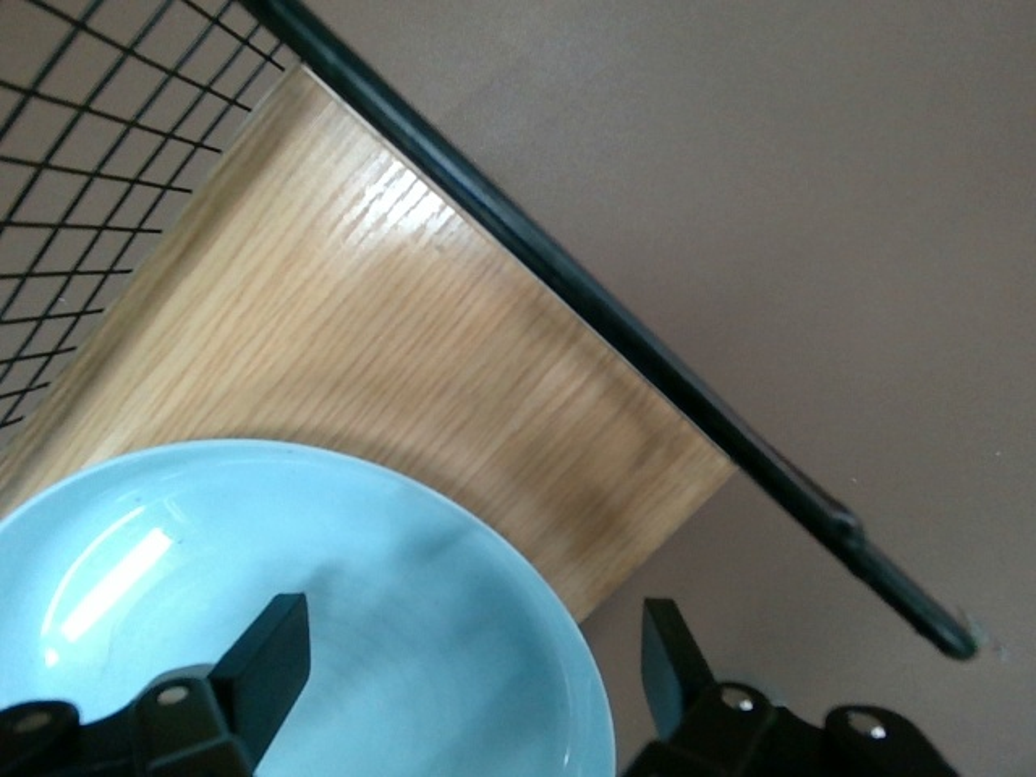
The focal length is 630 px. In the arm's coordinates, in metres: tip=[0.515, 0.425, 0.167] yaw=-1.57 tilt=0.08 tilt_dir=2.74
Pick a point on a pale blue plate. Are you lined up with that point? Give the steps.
Pale blue plate: pixel (455, 670)
Spot straight below the gripper: (483, 600)
Gap right in the image ≈ -0.009 m
Gap up in the image ≈ -0.025 m
Image right, in the arm's axes = (cos(yaw), sin(yaw)) = (cos(-1.57), sin(-1.57)) = (0.001, -1.000)
Image up, in the arm's axes = (-sin(yaw), cos(yaw)) = (1.000, 0.001)
Move = gap right * image right + gap up * image up = -0.009 * (0.001, -1.000) + (-0.025) * (1.000, 0.001) = (-0.025, 0.009) m
New position = tip + move = (0.515, 0.425) + (-0.025, 0.009) = (0.490, 0.434) m
Length of the move = sqrt((-0.025)^2 + 0.009^2) = 0.027 m
Lined up (within 0.02 m)? 0.027 >= 0.02, so no
